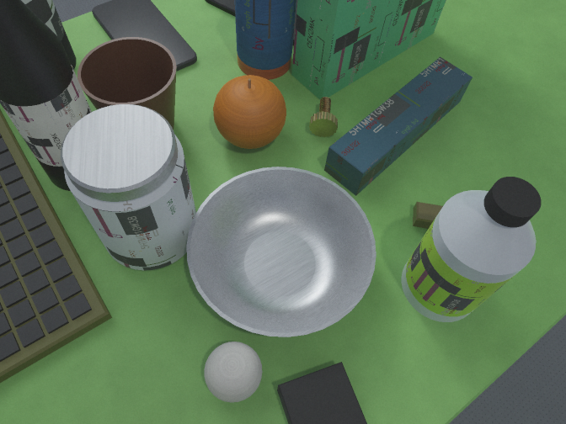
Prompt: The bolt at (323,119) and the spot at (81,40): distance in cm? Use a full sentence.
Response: The spot at (81,40) lies at a distance from the bolt at (323,119) of about 30.7 centimeters.

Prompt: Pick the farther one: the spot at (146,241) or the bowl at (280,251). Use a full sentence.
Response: Of the spot at (146,241) and the bowl at (280,251), the more distant from the viewpoint is the bowl at (280,251).

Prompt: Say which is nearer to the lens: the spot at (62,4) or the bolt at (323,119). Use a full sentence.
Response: In this photo, of the spot at (62,4) and the bolt at (323,119), the one closer to the camera is the bolt at (323,119).

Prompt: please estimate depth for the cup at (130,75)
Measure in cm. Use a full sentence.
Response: The estimated depth of the cup at (130,75) from the camera is 47.9 centimeters.

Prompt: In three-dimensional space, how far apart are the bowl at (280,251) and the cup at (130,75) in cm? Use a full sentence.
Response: A straight line from the bowl at (280,251) to the cup at (130,75) would be 23.6 centimeters long.

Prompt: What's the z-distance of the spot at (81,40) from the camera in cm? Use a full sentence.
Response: The spot at (81,40) is at a depth of 55.7 centimeters.

